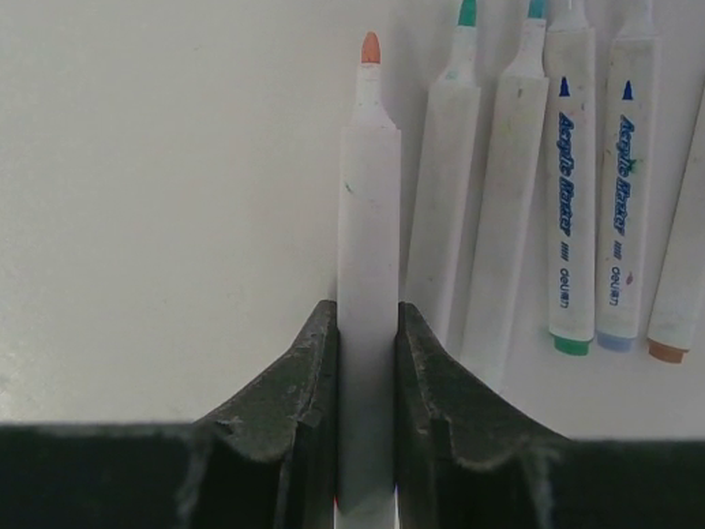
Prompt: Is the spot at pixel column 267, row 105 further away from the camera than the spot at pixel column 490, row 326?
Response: no

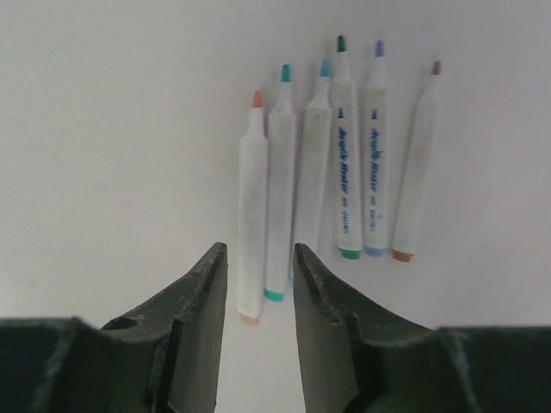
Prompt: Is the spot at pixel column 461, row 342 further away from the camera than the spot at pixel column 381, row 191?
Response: no

